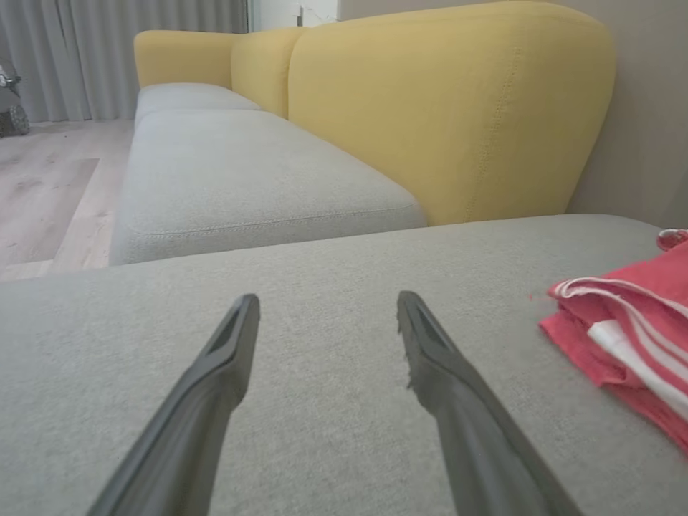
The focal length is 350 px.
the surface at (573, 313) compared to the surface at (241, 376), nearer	surface at (241, 376)
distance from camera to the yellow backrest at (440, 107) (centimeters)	69
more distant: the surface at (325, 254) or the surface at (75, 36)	surface at (75, 36)
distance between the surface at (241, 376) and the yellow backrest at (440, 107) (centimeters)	72
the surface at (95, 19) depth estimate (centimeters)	266
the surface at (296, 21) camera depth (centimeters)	209
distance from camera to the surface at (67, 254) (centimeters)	102
